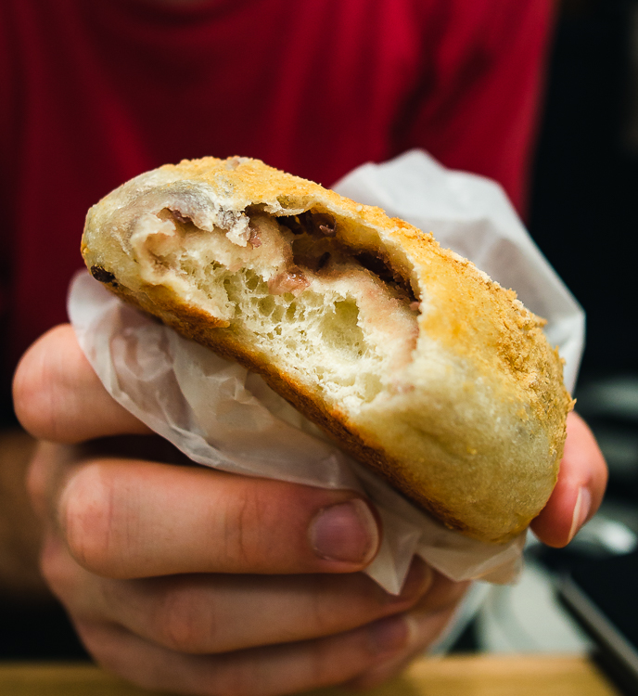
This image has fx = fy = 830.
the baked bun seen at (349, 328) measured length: 8.8 centimetres
